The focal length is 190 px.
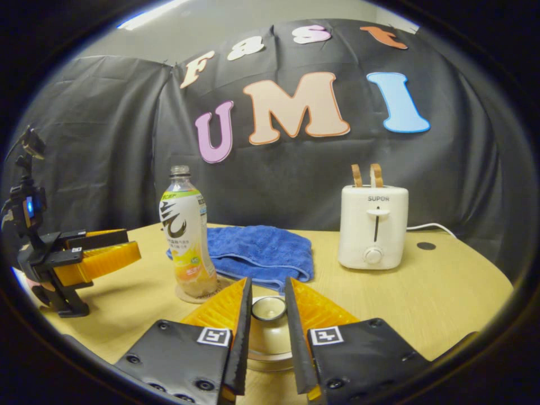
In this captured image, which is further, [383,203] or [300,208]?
[300,208]

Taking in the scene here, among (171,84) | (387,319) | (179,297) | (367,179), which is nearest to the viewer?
(387,319)

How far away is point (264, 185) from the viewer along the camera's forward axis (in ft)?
2.26

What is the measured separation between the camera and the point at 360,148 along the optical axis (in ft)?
1.69

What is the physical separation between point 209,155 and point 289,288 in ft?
2.54

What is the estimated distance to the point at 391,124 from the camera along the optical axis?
44.2 cm

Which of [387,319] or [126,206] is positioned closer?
[387,319]

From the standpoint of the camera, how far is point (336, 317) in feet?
0.25

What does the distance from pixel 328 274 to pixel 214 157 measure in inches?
27.24

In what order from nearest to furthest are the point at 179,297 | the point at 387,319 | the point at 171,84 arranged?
the point at 387,319 < the point at 179,297 < the point at 171,84

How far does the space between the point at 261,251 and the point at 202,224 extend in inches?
6.21

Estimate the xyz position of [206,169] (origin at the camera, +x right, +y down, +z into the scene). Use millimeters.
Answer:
(-292, -174, 791)

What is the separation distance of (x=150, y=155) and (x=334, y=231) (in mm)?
1048

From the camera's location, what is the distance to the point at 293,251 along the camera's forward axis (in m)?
0.35

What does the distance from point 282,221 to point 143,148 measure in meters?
0.89

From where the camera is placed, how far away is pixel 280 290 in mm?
245

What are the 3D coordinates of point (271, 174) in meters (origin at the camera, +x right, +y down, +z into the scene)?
(0.005, -0.120, 0.668)

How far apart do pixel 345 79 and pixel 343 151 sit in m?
0.33

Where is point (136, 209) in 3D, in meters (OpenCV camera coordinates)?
(-0.719, 0.038, 0.789)

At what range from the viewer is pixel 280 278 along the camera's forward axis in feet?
0.87

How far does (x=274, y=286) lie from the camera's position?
25.8cm

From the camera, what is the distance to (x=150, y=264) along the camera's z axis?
33.5 centimetres

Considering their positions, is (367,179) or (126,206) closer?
(367,179)
